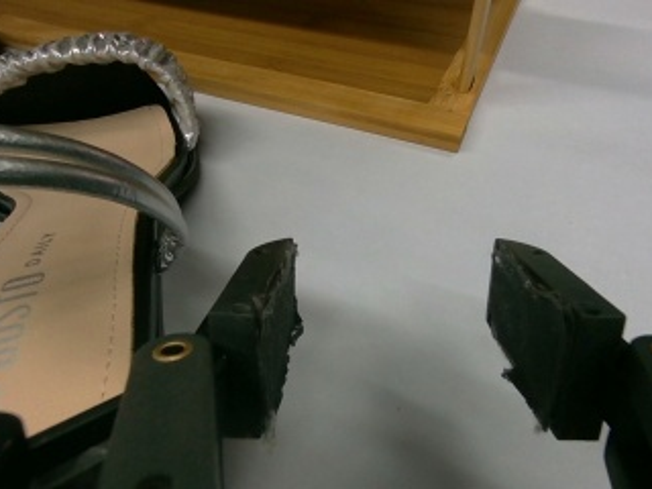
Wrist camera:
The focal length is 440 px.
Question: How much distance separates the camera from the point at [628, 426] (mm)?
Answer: 63

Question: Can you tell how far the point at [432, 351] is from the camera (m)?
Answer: 0.140

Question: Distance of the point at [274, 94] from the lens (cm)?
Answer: 22.5

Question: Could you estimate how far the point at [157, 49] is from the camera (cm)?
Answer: 18.4

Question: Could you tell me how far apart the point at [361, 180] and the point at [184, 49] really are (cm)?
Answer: 15.4

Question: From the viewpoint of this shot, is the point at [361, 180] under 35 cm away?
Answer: yes

